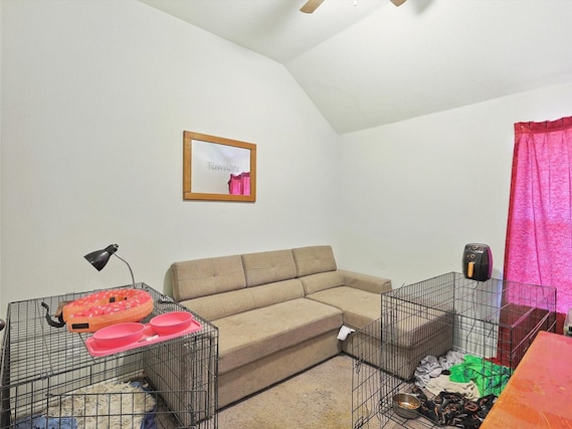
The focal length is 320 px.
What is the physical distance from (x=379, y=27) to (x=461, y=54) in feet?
2.31

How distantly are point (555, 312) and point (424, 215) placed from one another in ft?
4.20

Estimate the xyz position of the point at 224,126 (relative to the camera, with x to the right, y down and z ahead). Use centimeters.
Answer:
(-58, -85, 306)

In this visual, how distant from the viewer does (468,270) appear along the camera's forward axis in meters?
2.42

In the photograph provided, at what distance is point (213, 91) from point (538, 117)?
108 inches

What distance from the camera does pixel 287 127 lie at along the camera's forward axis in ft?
11.7

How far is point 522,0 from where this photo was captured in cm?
198

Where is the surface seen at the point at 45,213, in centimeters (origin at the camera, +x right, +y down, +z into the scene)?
(-160, -1, 218)

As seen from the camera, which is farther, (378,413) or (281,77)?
(281,77)

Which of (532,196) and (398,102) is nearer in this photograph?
(532,196)

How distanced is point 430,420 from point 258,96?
3.10m

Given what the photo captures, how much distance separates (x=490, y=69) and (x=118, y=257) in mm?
3213

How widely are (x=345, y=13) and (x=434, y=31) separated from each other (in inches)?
28.5

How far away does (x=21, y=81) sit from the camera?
6.86 ft

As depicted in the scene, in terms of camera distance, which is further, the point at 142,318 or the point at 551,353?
the point at 142,318

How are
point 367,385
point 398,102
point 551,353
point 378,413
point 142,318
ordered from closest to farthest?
point 551,353
point 142,318
point 378,413
point 367,385
point 398,102

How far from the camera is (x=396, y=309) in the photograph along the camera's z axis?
2.44 metres

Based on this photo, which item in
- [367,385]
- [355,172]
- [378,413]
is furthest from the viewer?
[355,172]

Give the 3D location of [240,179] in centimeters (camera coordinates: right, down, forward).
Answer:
(-44, -35, 316)

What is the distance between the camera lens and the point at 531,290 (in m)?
2.43

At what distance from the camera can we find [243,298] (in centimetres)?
276

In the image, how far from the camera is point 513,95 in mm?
2524

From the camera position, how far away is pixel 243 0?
97.7 inches
